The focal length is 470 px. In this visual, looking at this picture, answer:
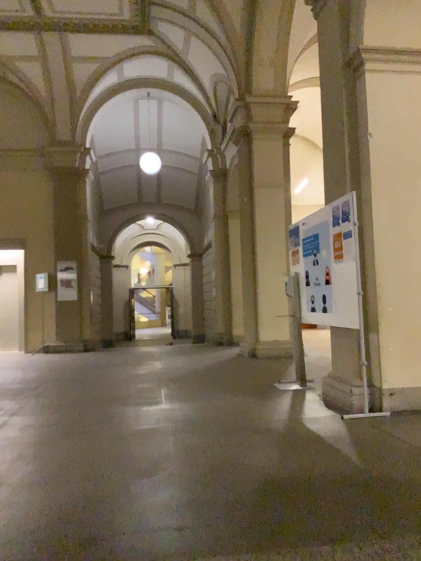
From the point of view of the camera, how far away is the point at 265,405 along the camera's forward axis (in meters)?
4.32

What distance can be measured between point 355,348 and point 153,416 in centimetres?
188

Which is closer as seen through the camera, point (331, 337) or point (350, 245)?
point (350, 245)

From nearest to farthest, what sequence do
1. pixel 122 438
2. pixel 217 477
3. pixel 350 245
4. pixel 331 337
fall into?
pixel 217 477 < pixel 122 438 < pixel 350 245 < pixel 331 337

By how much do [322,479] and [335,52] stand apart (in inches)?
152

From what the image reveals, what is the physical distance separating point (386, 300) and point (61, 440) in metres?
2.88

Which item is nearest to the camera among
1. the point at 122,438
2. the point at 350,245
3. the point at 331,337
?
the point at 122,438

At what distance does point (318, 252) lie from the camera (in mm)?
4797

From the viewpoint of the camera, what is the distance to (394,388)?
13.1 feet

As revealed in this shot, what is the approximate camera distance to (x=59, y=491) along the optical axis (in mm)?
2537

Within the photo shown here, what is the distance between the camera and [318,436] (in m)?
3.36

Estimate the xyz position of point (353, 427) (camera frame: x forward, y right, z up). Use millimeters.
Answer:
(3555, 1089, -1162)

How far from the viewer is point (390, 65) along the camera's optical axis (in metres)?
4.24

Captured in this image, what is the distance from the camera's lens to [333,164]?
4551 mm

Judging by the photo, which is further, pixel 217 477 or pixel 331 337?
pixel 331 337

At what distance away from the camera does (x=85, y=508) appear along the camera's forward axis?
2297mm

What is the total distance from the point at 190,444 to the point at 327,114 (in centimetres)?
341

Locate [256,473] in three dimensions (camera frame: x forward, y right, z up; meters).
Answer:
(2.67, 0.27, -1.14)

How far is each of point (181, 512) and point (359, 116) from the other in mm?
3611

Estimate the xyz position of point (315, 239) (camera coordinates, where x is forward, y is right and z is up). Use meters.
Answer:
(4.85, 1.10, 0.37)

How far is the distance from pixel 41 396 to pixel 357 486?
3572 mm

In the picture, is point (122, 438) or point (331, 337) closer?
point (122, 438)

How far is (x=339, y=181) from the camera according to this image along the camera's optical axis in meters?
4.42
